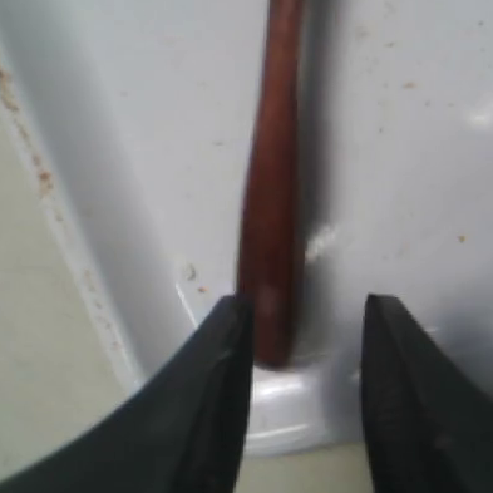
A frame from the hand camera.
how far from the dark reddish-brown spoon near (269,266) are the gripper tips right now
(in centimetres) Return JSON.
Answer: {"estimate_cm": 2.7}
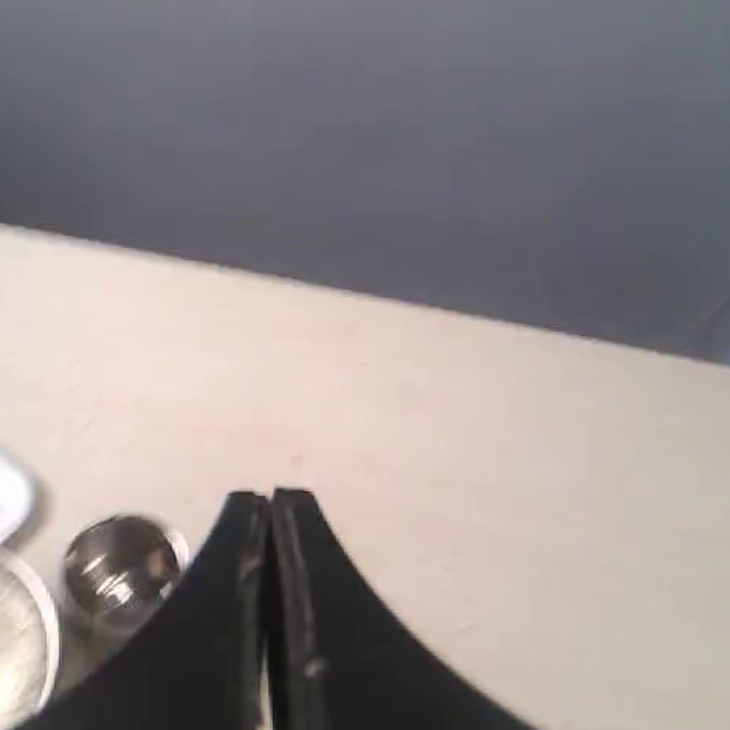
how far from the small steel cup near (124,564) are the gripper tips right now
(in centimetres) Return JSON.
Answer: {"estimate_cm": 32.5}
